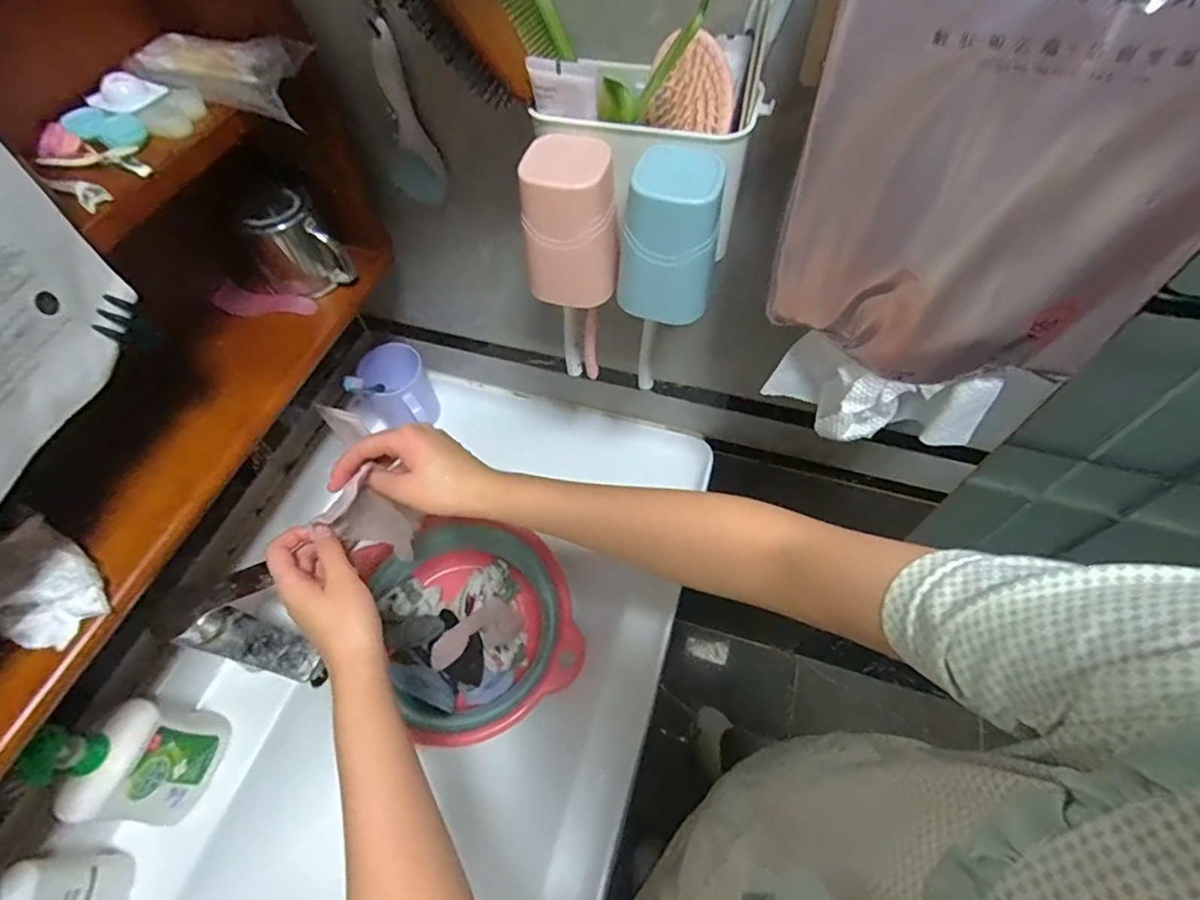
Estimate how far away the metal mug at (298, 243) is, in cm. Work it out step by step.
Opposite edges: (264, 190), (323, 296)
Actual span ≈ 11.4 cm
Span in pixels = √((323 − 264)² + (296 − 190)²) = 121 px
Focal length ≈ 570 px
Depth = focal length × actual span / span in pixels = 570 × 11.4 / 121 = 53.7 cm
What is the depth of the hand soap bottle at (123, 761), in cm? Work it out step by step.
Opposite edges: (18, 758), (219, 764)
Actual span ≈ 18.4 cm
Span in pixels = √((219 − 18)² + (764 − 758)²) = 201 px
Depth = focal length × actual span / span in pixels = 570 × 18.4 / 201 = 52.2 cm
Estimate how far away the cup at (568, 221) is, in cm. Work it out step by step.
Opposite edges: (562, 133), (576, 308)
Actual span ≈ 12.1 cm
Span in pixels = √((576 − 562)² + (308 − 133)²) = 176 px
Depth = focal length × actual span / span in pixels = 570 × 12.1 / 176 = 39.2 cm
